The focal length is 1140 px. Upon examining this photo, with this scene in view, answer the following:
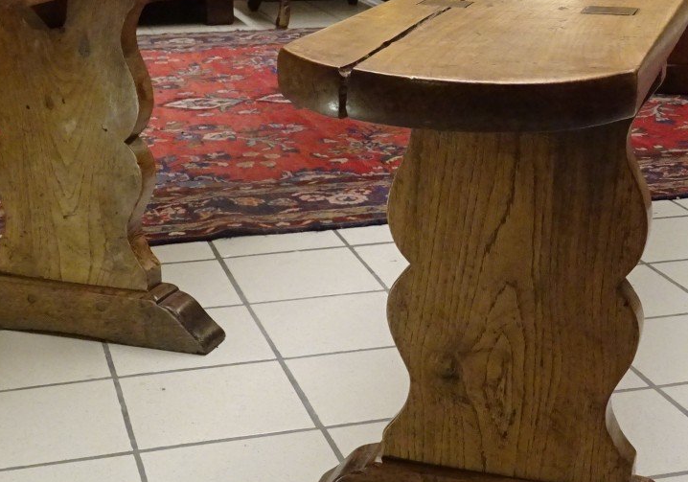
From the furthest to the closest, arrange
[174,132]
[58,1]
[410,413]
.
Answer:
1. [174,132]
2. [58,1]
3. [410,413]

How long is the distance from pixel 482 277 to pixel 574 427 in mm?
215

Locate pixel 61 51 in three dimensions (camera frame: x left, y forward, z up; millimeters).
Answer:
(459, 1857, 309)

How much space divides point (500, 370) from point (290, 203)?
1367mm

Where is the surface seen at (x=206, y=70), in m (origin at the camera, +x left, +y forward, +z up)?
(0.48, 4.00, 0.60)

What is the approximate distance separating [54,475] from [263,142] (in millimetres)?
1697

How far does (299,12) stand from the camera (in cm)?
522

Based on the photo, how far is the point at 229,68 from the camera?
4.04 m

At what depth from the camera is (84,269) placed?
199cm

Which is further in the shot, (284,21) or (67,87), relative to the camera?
(284,21)

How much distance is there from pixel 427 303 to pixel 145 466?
0.50 meters

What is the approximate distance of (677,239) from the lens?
249 centimetres

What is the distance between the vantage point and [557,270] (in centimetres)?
132

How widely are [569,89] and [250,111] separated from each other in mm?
2527

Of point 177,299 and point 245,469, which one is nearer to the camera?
point 245,469

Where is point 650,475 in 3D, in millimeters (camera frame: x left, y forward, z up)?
(-424, 1587, -325)

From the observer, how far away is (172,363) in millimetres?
1913

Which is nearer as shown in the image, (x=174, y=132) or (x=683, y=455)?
(x=683, y=455)

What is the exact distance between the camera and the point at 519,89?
3.30 ft

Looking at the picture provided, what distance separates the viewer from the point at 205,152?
3.06 metres

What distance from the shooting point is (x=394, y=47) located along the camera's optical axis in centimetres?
116

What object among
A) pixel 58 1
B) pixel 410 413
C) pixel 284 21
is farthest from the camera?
pixel 284 21

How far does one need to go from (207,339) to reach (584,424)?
0.78 metres
